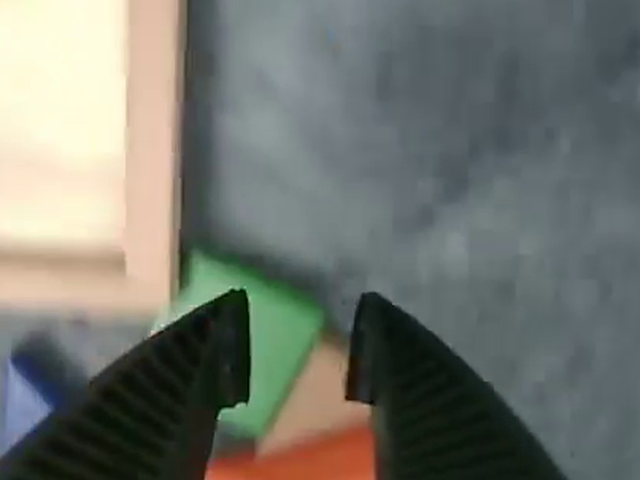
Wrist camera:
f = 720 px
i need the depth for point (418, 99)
Relative to the camera, point (418, 99) sits at a depth of 16.2 cm.
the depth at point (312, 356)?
The depth at point (312, 356) is 17.8 cm.
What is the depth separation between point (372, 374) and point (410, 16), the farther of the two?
The distance from the camera to point (410, 16) exceeds that to point (372, 374) by 4.3 cm.
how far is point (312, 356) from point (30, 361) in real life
The distance from point (30, 361) to point (312, 356) is 7.0 cm.
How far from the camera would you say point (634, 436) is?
In camera coordinates, point (634, 436) has a depth of 19.5 cm.
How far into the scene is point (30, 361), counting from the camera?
From where the picture was taken, point (30, 361) is about 17.9 cm away.
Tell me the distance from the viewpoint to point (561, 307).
Point (561, 307) lies at roughly 18.1 cm from the camera.
